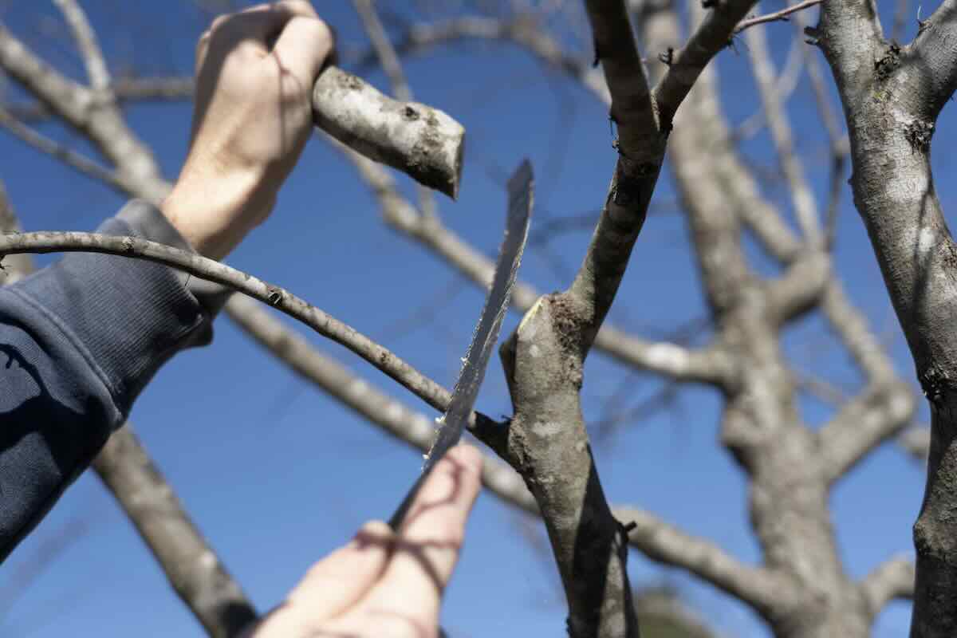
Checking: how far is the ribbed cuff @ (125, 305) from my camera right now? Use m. 0.719m
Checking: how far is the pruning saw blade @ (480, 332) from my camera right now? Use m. 0.639m
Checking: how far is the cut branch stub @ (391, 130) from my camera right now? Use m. 0.708m
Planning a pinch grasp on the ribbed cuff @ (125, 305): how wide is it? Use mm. 96mm
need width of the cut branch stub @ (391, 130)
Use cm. 3.5cm
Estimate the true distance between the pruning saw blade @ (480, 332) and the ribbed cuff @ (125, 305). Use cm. 21.1cm
